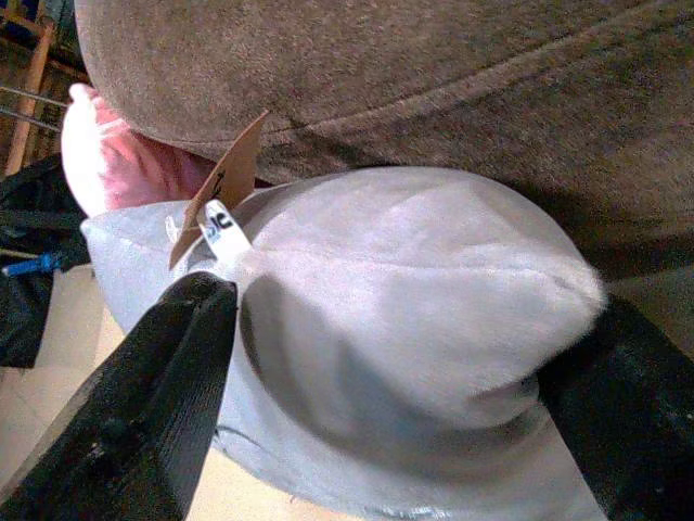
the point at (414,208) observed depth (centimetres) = 8.6
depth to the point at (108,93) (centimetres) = 22.1
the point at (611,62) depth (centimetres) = 8.7
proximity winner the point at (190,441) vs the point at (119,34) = point at (190,441)
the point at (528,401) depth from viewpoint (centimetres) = 7.9
